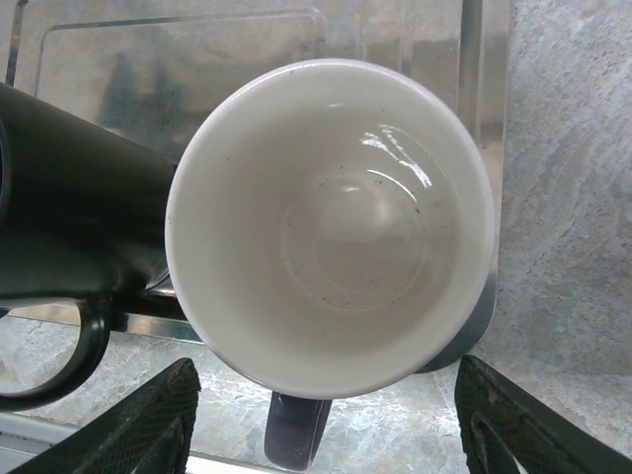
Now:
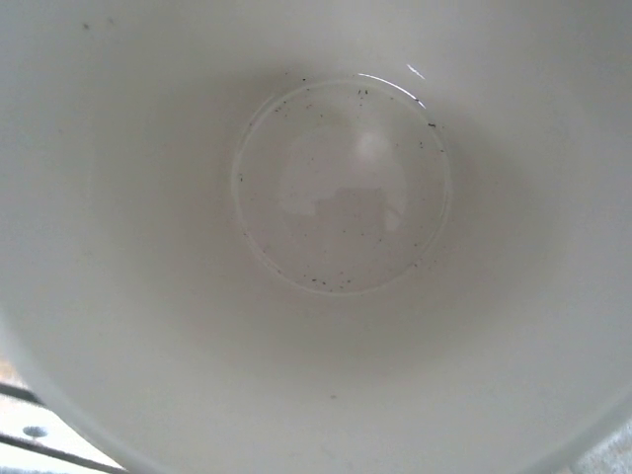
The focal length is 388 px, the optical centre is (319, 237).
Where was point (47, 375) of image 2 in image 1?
on the gripper
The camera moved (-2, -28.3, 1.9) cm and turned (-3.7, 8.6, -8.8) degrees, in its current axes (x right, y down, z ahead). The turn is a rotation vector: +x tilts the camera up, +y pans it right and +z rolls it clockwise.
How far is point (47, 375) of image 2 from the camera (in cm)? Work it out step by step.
Same point in image 1: it moves with the camera, so can't triangulate
Estimated depth ≈ 4.4 cm
